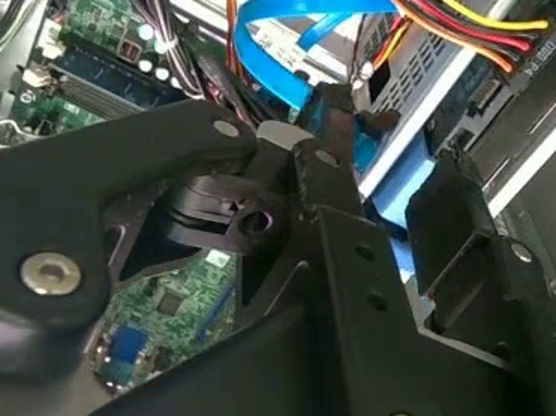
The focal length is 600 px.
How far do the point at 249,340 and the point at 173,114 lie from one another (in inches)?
1.91

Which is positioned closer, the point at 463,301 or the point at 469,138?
the point at 463,301

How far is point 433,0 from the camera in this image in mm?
161

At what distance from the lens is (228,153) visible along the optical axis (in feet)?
0.353

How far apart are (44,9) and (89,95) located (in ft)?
0.159

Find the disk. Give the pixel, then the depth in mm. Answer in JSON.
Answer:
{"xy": [484, 96], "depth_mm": 173}

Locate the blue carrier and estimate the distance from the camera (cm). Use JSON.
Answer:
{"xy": [390, 193], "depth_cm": 19.6}

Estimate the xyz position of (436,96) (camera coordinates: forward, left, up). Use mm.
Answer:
(180, -49, 35)

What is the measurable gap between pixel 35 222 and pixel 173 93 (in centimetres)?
25.9

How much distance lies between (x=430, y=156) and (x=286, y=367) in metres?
0.128

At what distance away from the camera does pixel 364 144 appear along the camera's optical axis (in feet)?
0.665

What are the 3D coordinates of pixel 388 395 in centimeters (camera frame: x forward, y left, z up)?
(6.6, -1.2, -2.1)

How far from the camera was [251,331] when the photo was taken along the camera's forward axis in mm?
78

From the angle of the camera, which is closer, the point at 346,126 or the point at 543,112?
the point at 346,126

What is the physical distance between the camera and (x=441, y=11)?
0.527 feet

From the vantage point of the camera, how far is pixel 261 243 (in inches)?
4.54

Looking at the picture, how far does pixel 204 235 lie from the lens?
4.50 inches

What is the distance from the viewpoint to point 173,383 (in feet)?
0.222

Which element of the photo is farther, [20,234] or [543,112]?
[543,112]
